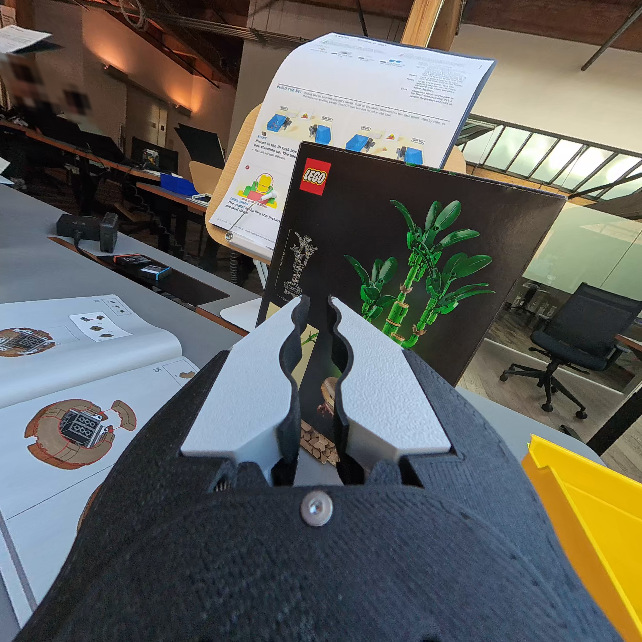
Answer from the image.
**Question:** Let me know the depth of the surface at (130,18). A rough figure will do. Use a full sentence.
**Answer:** The distance from the camera to the surface at (130,18) comes out to 4.3 metres.

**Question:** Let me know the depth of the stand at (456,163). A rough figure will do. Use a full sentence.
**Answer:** The distance from the camera to the stand at (456,163) comes out to 0.3 metres.

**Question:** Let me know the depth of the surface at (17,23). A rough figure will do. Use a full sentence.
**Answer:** The distance from the camera to the surface at (17,23) comes out to 3.2 metres.

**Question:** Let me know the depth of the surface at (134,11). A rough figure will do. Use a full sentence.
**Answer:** The distance from the camera to the surface at (134,11) comes out to 4.2 metres.

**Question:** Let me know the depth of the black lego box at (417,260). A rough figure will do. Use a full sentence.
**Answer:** The distance from the camera to the black lego box at (417,260) comes out to 0.2 metres.

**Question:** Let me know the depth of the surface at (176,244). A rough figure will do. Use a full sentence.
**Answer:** The distance from the camera to the surface at (176,244) comes out to 2.2 metres.

